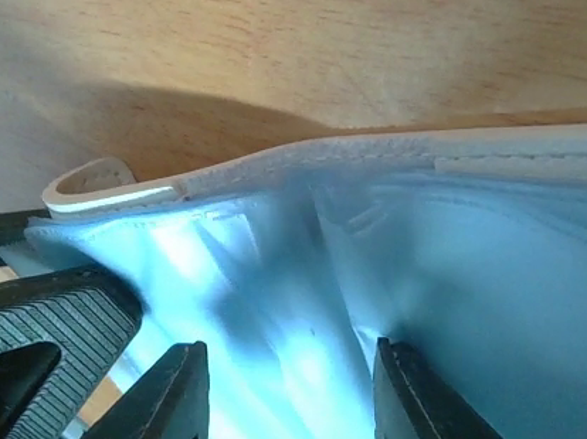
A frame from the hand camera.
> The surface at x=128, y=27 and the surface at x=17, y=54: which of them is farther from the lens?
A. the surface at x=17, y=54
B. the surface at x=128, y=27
A
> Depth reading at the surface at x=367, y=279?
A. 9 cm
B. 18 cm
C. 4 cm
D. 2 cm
A
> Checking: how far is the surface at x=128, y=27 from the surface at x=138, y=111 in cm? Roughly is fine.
2 cm
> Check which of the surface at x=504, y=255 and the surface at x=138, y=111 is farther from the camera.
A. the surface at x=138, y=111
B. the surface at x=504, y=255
A
